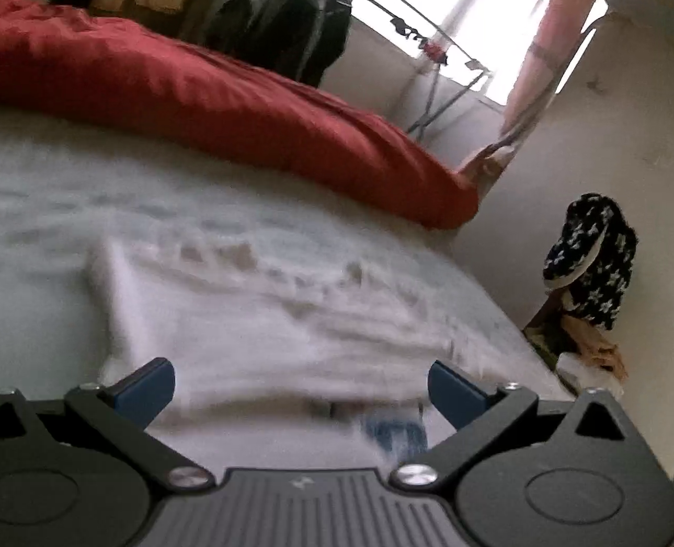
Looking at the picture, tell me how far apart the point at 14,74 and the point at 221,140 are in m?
0.322

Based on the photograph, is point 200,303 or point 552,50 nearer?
point 200,303

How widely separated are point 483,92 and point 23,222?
2483mm

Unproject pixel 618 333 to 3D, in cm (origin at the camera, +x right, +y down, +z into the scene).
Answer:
(109.2, 22.9, 120.2)

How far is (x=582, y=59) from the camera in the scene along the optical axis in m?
1.481

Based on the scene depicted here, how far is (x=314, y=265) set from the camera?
43.6 centimetres

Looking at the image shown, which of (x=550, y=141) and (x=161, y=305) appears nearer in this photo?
(x=161, y=305)

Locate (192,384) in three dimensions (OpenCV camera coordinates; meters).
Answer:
(-0.087, 0.068, 0.217)

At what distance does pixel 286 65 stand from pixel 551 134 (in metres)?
1.306

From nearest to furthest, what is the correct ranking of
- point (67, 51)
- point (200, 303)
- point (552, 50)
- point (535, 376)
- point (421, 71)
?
point (200, 303) < point (67, 51) < point (535, 376) < point (552, 50) < point (421, 71)

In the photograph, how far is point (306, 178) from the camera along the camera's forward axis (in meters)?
0.668

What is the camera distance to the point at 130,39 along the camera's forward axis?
0.507 metres

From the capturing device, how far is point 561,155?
1.578m

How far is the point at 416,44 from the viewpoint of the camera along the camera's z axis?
89.15 inches

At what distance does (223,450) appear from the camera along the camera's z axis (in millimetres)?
193

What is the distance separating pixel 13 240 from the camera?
21.5cm

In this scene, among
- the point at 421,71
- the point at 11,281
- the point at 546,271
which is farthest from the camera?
the point at 421,71

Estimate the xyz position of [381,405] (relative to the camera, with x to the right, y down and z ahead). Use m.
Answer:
(0.037, 0.105, 0.297)

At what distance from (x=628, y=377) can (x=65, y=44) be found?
6.020 ft

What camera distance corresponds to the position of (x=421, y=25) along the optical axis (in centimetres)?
224.7

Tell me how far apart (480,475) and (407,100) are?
113.58 inches

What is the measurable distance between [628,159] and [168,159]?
1743mm

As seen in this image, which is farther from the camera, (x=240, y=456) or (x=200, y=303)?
(x=200, y=303)
